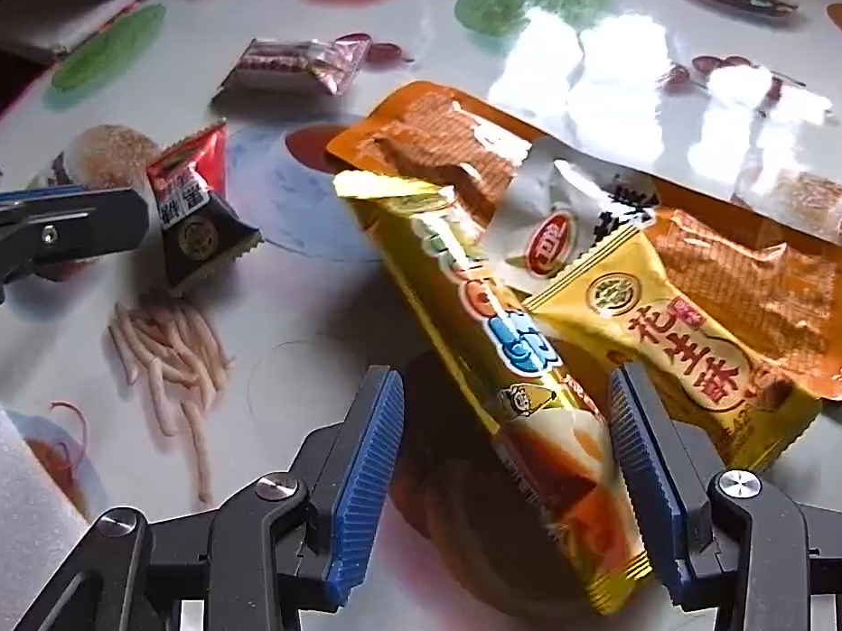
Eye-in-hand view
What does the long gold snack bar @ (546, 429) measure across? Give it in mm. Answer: Approx. 24mm
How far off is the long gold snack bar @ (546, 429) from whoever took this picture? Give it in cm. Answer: Approx. 11cm
